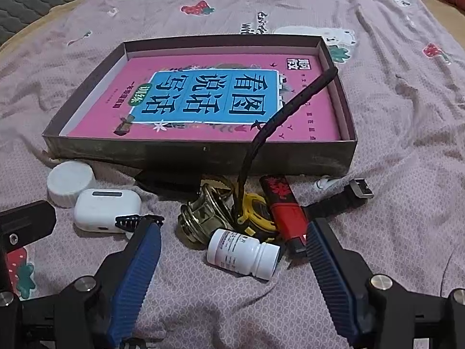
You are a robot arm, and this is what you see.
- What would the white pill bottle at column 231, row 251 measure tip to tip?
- Tip to tip, the white pill bottle at column 231, row 251 measures about 0.047 metres.
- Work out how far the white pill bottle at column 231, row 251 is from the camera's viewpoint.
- The white pill bottle at column 231, row 251 lies at roughly 0.188 metres from the camera.
